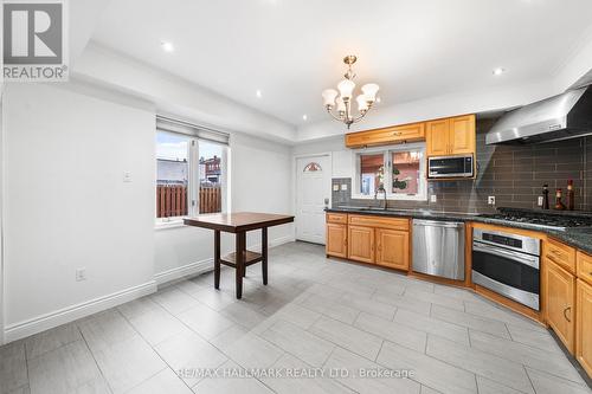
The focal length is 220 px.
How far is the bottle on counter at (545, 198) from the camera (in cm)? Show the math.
Endpoints: (545, 183), (545, 209)
Real size ≈ 32.4 cm
Apparent size = 209 - 183 = 26 px
Depth = focal length * real size / apparent size = 220 * 32.4 / 26 = 274.2 cm
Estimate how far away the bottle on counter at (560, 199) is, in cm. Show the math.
Endpoints: (560, 188), (560, 210)
Real size ≈ 26.3 cm
Apparent size = 210 - 188 = 22 px
Depth = focal length * real size / apparent size = 220 * 26.3 / 22 = 263.0 cm
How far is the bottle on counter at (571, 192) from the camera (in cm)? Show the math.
Endpoints: (570, 179), (570, 210)
Real size ≈ 37.0 cm
Apparent size = 210 - 179 = 31 px
Depth = focal length * real size / apparent size = 220 * 37.0 / 31 = 262.6 cm
